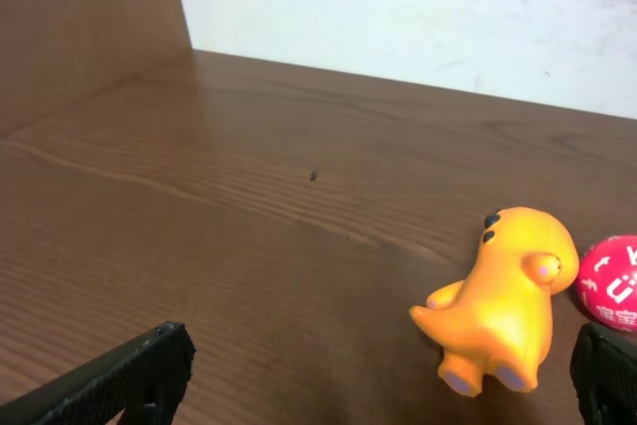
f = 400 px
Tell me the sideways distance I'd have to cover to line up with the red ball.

Roughly 15.8 cm to the right.

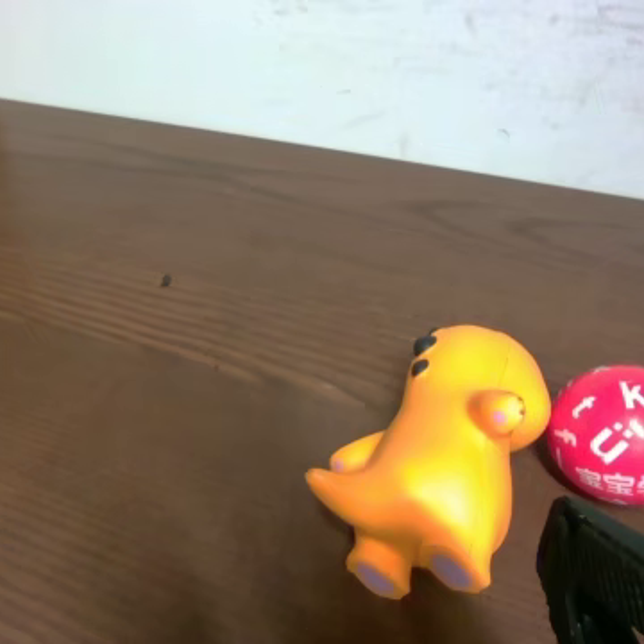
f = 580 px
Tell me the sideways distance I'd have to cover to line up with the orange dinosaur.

Roughly 5.8 cm to the right.

